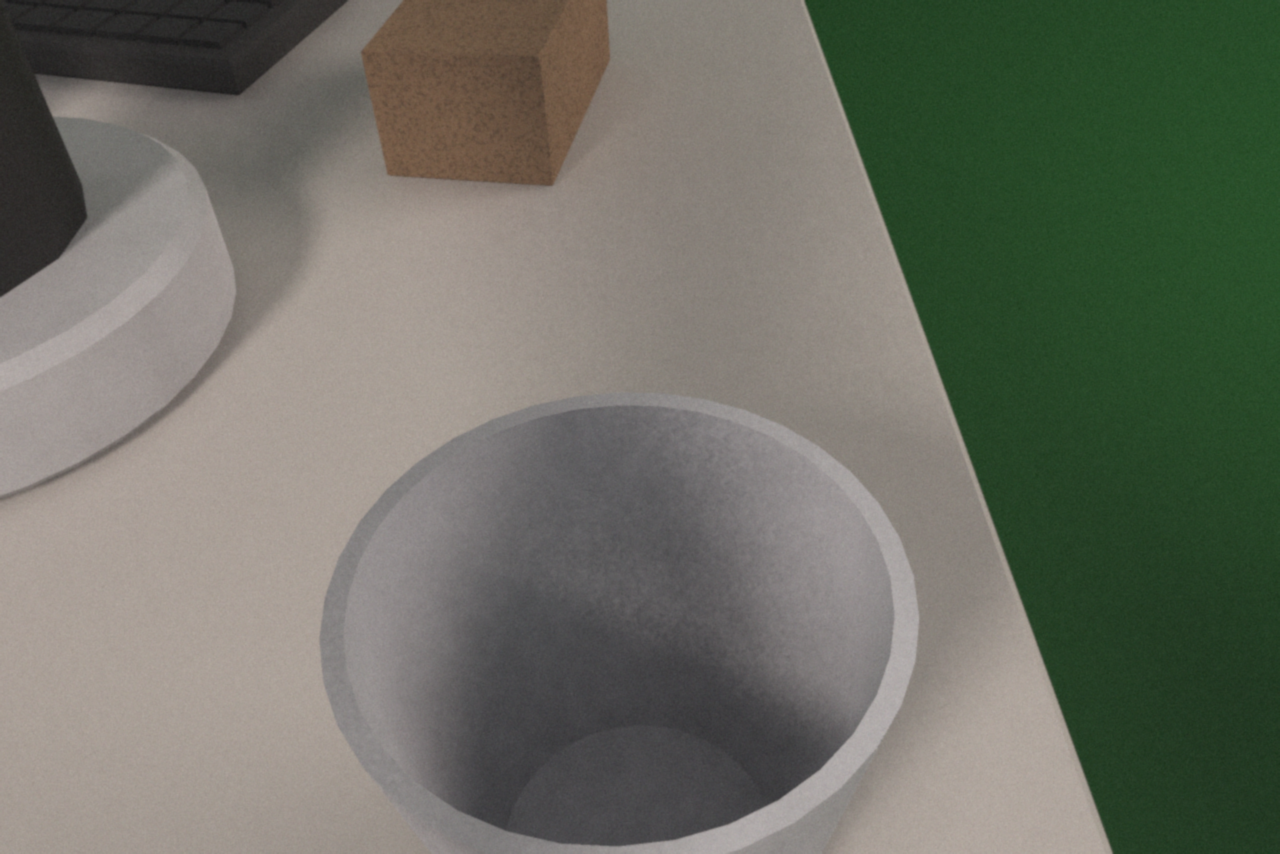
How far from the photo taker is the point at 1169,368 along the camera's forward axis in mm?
1229

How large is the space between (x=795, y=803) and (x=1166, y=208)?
1.535 metres

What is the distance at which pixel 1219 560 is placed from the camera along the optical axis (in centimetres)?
103.0

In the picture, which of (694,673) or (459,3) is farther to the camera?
(459,3)

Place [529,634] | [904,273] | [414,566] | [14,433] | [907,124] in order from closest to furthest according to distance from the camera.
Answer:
[414,566] < [529,634] < [14,433] < [904,273] < [907,124]

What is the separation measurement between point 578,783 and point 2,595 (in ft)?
0.455

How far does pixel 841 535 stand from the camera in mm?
158

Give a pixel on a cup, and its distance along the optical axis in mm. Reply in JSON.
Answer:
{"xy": [621, 634], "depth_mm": 197}

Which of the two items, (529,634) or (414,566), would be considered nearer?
(414,566)

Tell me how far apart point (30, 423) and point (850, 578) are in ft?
0.649

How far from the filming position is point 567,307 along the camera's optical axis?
31.4 centimetres

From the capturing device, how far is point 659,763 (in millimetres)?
204

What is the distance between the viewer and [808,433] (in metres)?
0.273

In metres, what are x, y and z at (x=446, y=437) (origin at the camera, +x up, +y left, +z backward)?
(-0.003, 0.048, -0.277)

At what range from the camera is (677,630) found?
195mm

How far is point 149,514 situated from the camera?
10.29 inches

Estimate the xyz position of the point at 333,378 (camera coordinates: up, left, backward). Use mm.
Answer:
(13, 81, -295)
